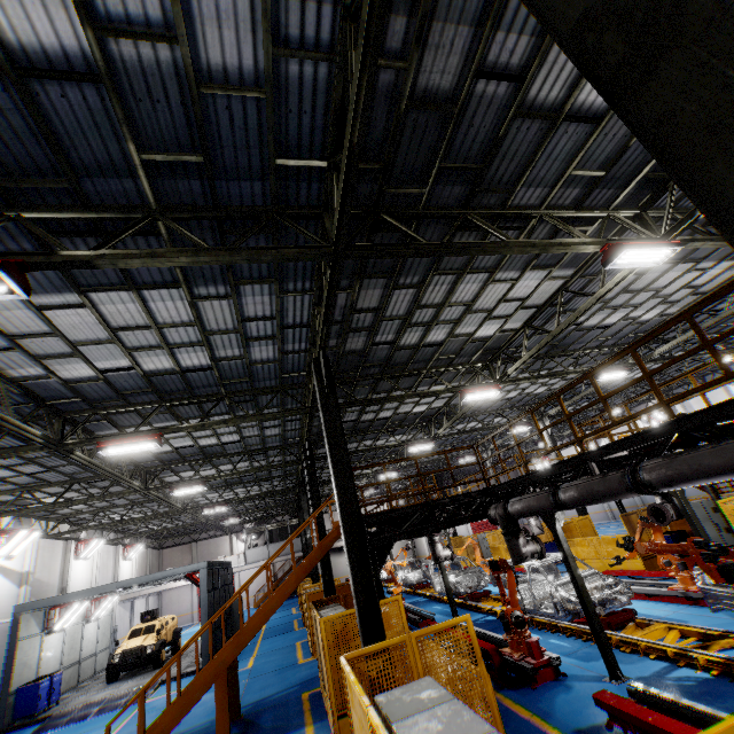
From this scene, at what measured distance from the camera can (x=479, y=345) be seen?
13930 mm

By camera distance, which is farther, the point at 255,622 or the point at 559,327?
the point at 559,327

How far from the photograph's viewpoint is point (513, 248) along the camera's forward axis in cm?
722

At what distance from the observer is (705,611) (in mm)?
9625

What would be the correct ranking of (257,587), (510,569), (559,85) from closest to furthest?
(559,85), (510,569), (257,587)

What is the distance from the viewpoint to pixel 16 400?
10.2 m

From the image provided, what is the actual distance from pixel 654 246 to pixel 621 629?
389 inches

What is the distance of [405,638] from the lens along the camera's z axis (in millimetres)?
5258

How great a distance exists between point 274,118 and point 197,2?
55.5 inches

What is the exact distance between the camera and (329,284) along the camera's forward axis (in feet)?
22.9

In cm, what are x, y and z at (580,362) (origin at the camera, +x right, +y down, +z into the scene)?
(1084, -20, 1859)

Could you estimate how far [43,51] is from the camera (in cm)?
411

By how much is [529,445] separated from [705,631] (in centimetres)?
3527

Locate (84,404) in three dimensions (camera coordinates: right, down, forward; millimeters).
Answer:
(-8666, 1143, 11250)

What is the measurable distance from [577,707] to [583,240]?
908 centimetres

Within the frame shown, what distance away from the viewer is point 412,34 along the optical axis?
474 centimetres

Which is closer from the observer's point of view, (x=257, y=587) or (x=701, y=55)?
(x=701, y=55)

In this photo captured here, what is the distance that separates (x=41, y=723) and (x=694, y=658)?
22125 millimetres

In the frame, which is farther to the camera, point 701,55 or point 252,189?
point 252,189

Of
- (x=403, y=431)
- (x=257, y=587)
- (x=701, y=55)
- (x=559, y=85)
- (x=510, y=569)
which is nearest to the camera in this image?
(x=701, y=55)

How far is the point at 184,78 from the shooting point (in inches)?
182

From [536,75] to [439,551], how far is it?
14.6 metres

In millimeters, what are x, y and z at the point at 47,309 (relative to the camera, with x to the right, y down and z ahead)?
(-6446, -1169, 7406)
